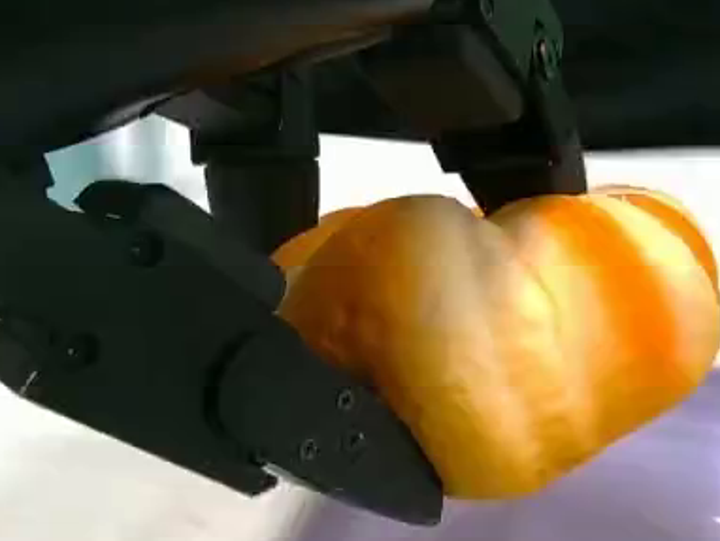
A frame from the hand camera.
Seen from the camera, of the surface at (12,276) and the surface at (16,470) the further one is the surface at (16,470).
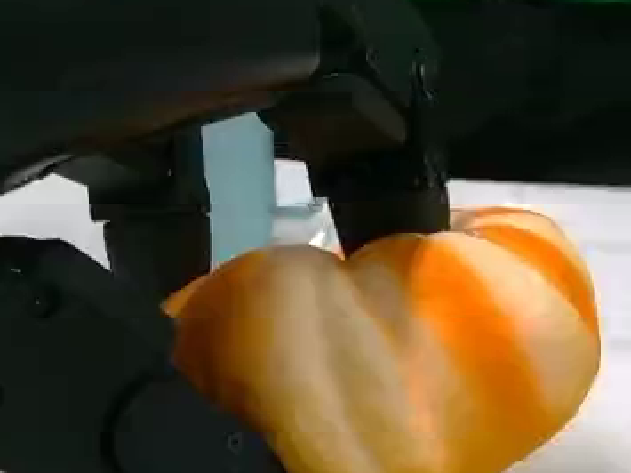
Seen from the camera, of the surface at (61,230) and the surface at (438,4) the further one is the surface at (438,4).
